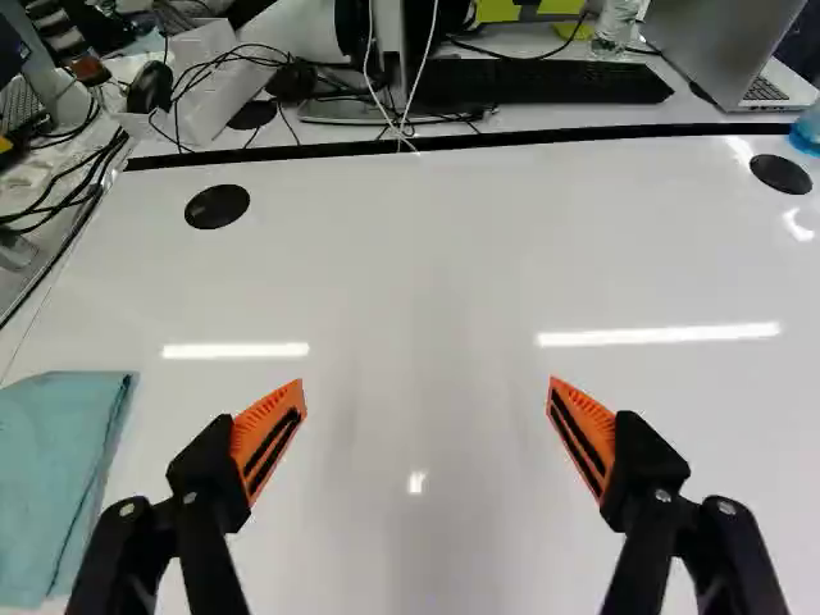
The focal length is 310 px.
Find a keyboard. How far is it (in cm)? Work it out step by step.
Pixel: (454, 82)
Endpoints: (419, 82), (664, 82)
Size in the image = 664 - 419 = 245 px
Real size ≈ 41.7 cm
Distance = focal length × real size / size in the image = 310 × 41.7 / 245 = 52.8 cm
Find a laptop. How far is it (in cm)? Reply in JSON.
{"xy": [719, 41], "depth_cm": 47.1}
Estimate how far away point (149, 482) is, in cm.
26.3
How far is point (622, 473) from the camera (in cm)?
11.2
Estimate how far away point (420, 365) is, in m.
0.312
